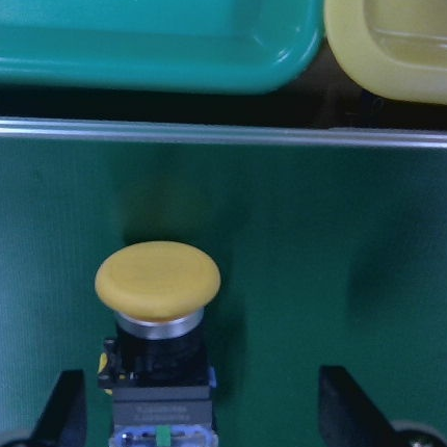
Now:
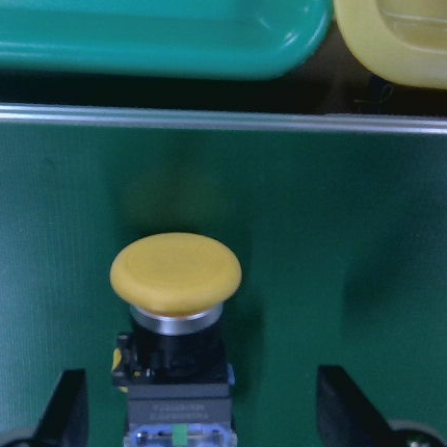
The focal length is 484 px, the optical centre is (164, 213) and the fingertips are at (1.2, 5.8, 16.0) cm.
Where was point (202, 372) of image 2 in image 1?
[183, 375]
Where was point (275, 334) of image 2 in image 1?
[258, 337]
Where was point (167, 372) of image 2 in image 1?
[150, 375]
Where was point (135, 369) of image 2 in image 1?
[120, 372]
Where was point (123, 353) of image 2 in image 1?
[109, 357]
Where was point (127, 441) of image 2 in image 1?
[112, 442]
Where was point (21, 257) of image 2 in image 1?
[11, 265]
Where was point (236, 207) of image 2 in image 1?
[222, 216]
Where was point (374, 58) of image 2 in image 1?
[364, 74]
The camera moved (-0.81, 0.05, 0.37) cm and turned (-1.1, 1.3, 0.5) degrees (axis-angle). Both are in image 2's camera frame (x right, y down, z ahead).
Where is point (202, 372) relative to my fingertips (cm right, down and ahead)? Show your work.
Same point in image 1: (183, 375)
Lens distortion: small
Without the rotation = (183, 375) rotated by (1.1, -1.3, -0.5) degrees = (173, 365)
Shift in x = 173 - 202 = -29 px
Pixels from centre = 173 - 164 = 9 px
Depth = (focal length × move right - pixels from centre × move ahead) / shift = (484 × (-0.81) - 9 × 0.37) / (-29) = (-392.04 - 3.33) / (-29) = -395.37 / (-29) = 13.6 cm
Right of the camera = (x - centre x) × depth / focal length = (202 - 164) × 13.6 / 484 = 1.1 cm
Down from the camera = (y - centre y) × depth / focal length = (372 - 213) × 13.6 / 484 = 4.5 cm
From the fingertips = (right, down, depth) - fingertips = (1.1, 4.5, 13.6) - (1.2, 5.8, 16.0) = (-0.1, -1.3, -2.4) cm
Between the fingers? maybe
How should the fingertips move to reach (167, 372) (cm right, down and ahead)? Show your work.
Same point in image 1: (150, 375)
Lens distortion: small
Without the rotation = (150, 375) rotated by (1.1, -1.3, -0.5) degrees = (140, 365)
Shift in x = 140 - 167 = -27 px
Pixels from centre = 140 - 164 = -24 px
Depth = (focal length × move right - pixels from centre × move ahead) / shift = (484 × (-0.81) - (-24) × 0.37) / (-27) = (-392.04 - (-8.88)) / (-27) = -383.16 / (-27) = 14.2 cm
Right of the camera = (x - centre x) × depth / focal length = (167 - 164) × 14.2 / 484 = 0.1 cm
Down from the camera = (y - centre y) × depth / focal length = (372 - 213) × 14.2 / 484 = 4.7 cm
From the fingertips = (right, down, depth) - fingertips = (0.1, 4.7, 14.2) - (1.2, 5.8, 16.0) = (-1.1, -1.1, -1.8) cm
Between the fingers? maybe
